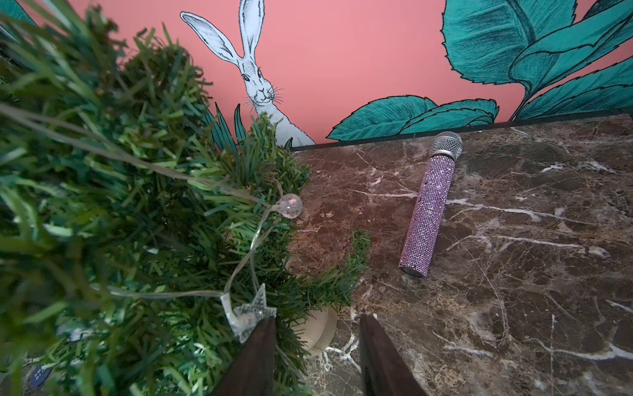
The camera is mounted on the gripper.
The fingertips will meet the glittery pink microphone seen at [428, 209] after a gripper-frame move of 16.4 cm to the right, 6.3 cm down and 22.4 cm forward.
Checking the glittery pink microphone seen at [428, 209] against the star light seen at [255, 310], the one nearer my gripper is the star light.
